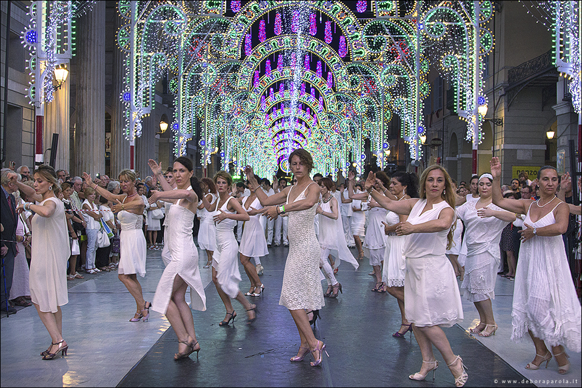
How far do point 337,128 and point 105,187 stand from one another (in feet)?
138

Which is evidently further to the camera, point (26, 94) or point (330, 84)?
point (330, 84)

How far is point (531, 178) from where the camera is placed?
2850cm

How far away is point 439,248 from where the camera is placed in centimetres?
530

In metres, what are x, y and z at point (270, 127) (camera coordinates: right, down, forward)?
(-2.36, -7.70, 68.19)

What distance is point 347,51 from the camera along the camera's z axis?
32875 mm

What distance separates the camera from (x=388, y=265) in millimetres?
7648

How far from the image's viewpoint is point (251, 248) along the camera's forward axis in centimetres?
1033

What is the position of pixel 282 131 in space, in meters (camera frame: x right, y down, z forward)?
(-1.10, -8.43, 78.94)

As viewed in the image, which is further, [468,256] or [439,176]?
[468,256]

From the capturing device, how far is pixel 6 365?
225 inches

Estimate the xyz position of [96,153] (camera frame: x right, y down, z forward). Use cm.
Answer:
(-634, -133, 1912)

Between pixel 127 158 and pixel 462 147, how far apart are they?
21830 millimetres

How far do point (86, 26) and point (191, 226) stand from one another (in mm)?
14972

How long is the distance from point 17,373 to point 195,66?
2167cm

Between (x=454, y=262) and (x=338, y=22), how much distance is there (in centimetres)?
1390

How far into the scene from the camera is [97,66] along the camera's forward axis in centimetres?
1933

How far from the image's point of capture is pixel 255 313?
8.58m

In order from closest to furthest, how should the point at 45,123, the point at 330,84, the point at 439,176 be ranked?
the point at 439,176 < the point at 45,123 < the point at 330,84

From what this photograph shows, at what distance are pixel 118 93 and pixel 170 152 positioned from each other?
15.3m

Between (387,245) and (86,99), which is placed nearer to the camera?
(387,245)

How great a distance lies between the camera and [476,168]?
47.1 ft

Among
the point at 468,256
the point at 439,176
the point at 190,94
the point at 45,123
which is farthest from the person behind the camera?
the point at 190,94
